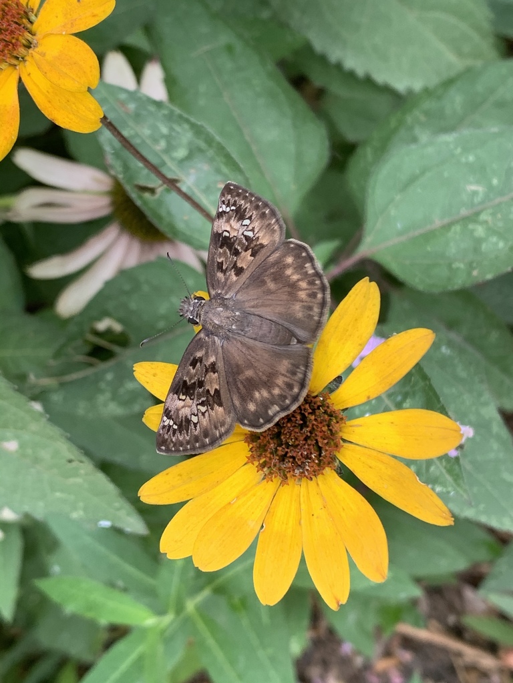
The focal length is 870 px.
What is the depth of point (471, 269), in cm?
12.9
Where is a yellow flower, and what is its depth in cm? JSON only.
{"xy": [310, 466], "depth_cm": 12.9}
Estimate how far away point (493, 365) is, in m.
0.163
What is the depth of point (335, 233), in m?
0.174
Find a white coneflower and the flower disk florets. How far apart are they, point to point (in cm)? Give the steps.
White coneflower: pixel (91, 204), depth ≈ 16.9 cm
Flower disk florets: pixel (299, 441), depth ≈ 12.9 cm
Gap across the image ≈ 5.6 cm
Depth gap = 16.9 − 12.9 = 4.0 cm
Straight-line distance = √(gap across the image² + depth gap²) = √(5.6² + 4.0²) = 6.9 cm
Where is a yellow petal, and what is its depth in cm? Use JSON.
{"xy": [322, 547], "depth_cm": 12.4}
